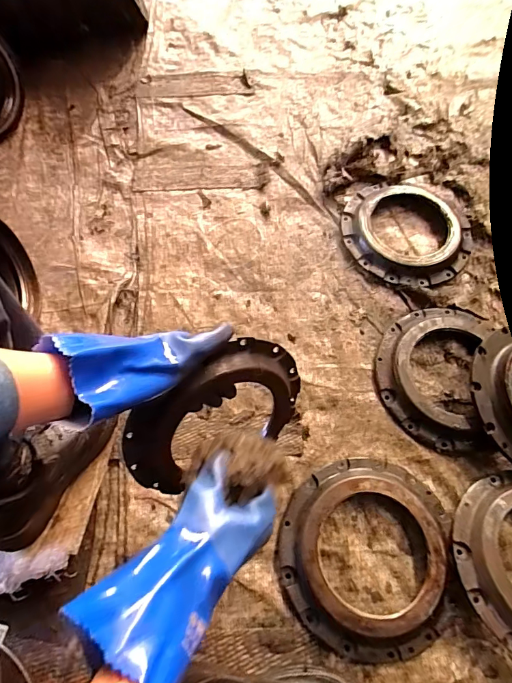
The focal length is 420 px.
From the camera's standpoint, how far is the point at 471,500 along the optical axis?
1.983ft

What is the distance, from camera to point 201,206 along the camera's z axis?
31.89 inches

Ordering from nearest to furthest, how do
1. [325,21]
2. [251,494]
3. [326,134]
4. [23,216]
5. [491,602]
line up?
[251,494] < [491,602] < [23,216] < [326,134] < [325,21]

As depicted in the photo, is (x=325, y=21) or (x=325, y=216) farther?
(x=325, y=21)

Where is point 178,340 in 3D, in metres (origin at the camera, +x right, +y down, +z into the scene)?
(-0.080, -0.001, 0.430)

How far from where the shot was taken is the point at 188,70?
37.42 inches

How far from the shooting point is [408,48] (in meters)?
0.976

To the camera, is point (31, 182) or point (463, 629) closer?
point (463, 629)

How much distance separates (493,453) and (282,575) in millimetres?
369

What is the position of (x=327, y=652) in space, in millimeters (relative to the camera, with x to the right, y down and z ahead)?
(92, 402, 537)

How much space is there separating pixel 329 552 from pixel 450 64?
106.6 cm

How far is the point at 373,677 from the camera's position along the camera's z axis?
52.6cm

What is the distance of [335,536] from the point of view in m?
0.592

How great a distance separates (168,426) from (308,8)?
1.060 m

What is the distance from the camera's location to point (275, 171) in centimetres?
84.1

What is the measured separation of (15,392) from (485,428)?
2.017ft

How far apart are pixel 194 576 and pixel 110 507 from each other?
31.5 centimetres

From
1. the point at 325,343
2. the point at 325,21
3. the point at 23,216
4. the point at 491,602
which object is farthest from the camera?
the point at 325,21

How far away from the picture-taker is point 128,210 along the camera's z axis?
2.651 feet

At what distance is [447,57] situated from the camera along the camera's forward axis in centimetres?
97.2

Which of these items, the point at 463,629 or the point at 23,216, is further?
the point at 23,216

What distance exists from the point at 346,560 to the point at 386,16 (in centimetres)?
118.8

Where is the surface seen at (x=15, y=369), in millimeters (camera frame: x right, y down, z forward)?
(-192, 23, 331)
